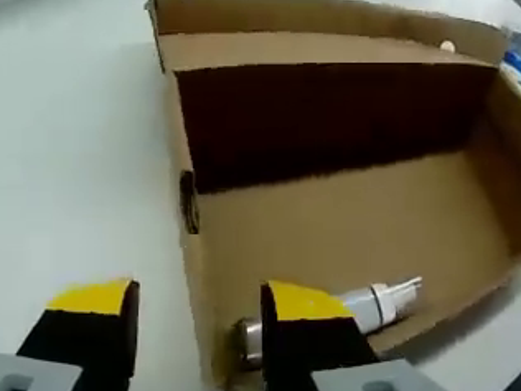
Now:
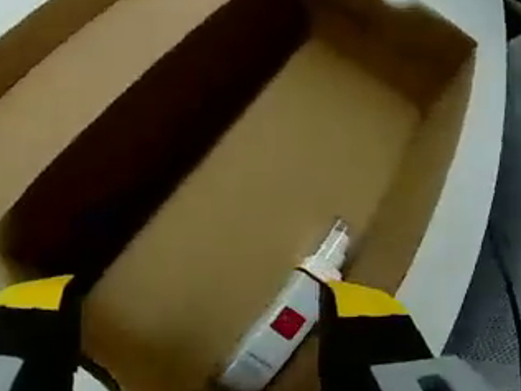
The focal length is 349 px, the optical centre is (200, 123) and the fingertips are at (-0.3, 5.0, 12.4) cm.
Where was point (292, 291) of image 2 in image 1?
[357, 299]
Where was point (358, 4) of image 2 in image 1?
[514, 123]
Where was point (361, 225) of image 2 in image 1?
[432, 294]
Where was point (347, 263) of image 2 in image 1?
[404, 311]
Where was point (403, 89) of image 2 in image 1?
[504, 222]
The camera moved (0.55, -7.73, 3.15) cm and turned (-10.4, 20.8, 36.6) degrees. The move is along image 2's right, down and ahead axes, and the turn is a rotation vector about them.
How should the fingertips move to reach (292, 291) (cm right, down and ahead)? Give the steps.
Same point in image 1: (357, 299)
Lens distortion: too large to triangulate
Depth by eye ≈ 17.1 cm
Right of the camera ≈ 5.0 cm
Down from the camera ≈ 9.2 cm
From the fingertips = (right, down, depth) − fingertips = (5.0, 9.2, 17.1) − (-0.3, 5.0, 12.4) = (5.3, 4.2, 4.7) cm
Would closing now pinch that exact spot? no
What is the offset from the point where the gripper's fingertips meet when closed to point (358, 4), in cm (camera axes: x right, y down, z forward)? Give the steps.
Same point in image 1: (514, 123)
Lens distortion: too large to triangulate
Depth by eye ≈ 23.9 cm
Right of the camera ≈ 12.2 cm
Down from the camera ≈ -9.2 cm
From the fingertips = (right, down, depth) − fingertips = (12.2, -9.2, 23.9) − (-0.3, 5.0, 12.4) = (12.5, -14.2, 11.5) cm
Would closing now pinch that exact spot? no
